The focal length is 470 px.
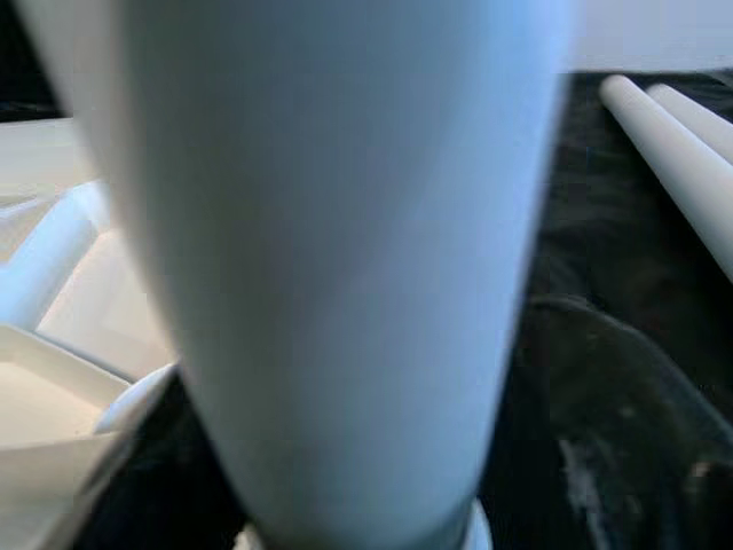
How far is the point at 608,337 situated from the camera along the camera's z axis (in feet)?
0.198

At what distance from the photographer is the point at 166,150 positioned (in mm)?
47

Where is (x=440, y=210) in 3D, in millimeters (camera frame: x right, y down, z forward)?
(8, -6, 50)

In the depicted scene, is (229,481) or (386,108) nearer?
(386,108)

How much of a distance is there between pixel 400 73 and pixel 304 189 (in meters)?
0.014

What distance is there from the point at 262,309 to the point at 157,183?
0.018 metres

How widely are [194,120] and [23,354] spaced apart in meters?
0.191

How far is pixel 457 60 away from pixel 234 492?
0.063 meters

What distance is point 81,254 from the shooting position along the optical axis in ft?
0.773

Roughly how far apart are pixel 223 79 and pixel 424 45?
0.018 m

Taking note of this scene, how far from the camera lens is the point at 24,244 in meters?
0.241

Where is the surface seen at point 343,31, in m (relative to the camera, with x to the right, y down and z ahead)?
(-0.002, -0.020, 0.039)

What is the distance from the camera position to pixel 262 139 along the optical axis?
42mm

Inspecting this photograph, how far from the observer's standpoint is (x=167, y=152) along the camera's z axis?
0.047 meters

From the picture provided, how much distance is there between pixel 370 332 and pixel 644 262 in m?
0.223

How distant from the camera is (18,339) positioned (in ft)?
0.625

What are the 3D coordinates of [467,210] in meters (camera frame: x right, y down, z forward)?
(0.011, -0.006, 0.052)

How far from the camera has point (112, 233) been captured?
0.827 feet

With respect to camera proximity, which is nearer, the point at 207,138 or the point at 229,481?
the point at 207,138

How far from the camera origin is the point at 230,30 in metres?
0.039
